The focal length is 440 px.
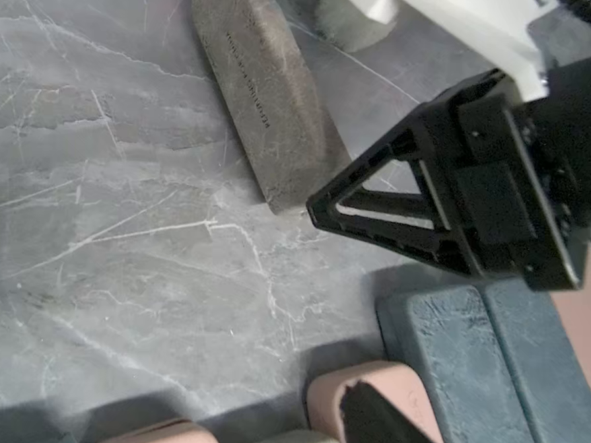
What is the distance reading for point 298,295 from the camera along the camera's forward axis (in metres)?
0.318

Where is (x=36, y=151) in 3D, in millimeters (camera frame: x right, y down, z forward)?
(-156, -38, 238)

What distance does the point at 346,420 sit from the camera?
0.342 feet

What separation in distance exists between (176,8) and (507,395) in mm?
331

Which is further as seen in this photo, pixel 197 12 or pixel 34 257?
pixel 197 12

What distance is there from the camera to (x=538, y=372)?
14.56 inches

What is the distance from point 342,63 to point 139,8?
0.605ft

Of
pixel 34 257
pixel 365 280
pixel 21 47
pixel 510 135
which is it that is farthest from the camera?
pixel 365 280

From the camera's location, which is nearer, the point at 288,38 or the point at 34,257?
the point at 34,257

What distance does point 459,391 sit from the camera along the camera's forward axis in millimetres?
327

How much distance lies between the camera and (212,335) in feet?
0.909

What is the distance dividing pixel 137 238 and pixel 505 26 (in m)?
0.202

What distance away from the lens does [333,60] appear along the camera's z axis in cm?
40.2

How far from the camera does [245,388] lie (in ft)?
0.922

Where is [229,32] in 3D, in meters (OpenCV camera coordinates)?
(-0.043, -0.118, 0.287)

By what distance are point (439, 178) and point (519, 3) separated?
65 mm

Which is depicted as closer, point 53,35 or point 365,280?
point 53,35

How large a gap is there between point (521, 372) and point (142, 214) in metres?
0.261

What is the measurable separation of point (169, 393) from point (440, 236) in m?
0.159

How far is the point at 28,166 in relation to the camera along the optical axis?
0.233 m

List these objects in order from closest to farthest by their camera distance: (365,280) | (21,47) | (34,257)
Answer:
(34,257) < (21,47) < (365,280)

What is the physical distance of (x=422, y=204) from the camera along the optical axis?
0.214 m

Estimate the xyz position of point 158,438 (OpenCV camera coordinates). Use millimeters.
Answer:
(-67, 98, 220)
